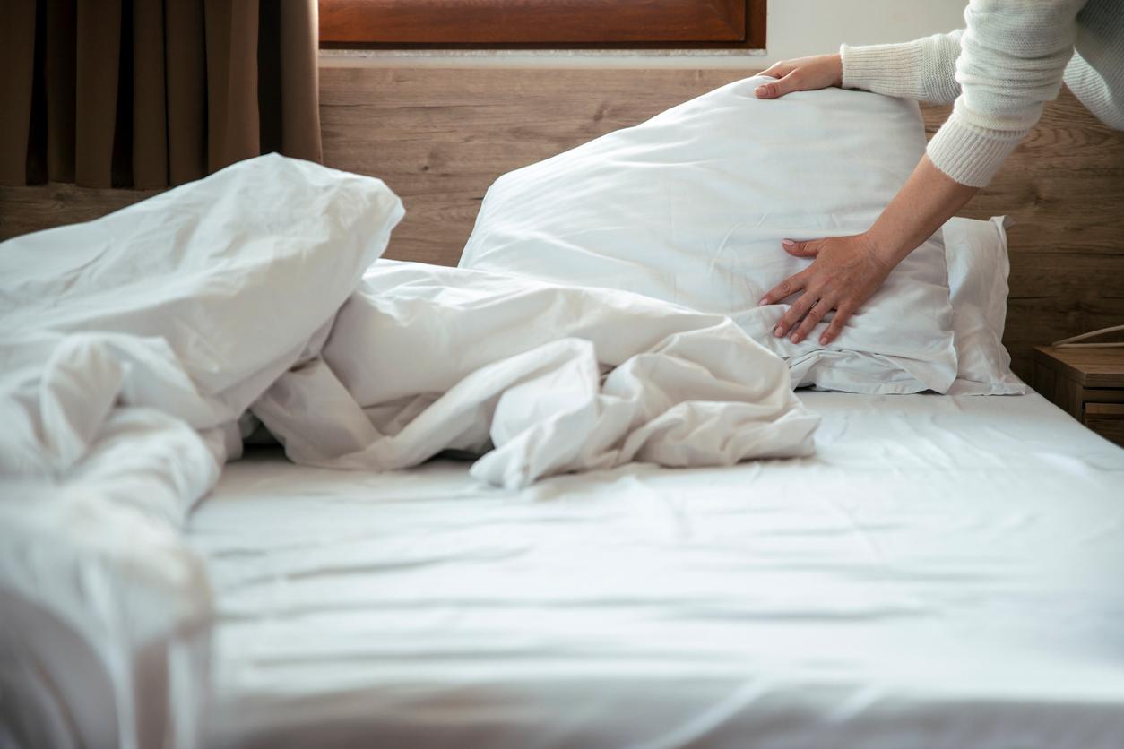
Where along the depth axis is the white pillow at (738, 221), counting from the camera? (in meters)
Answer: about 2.036 meters
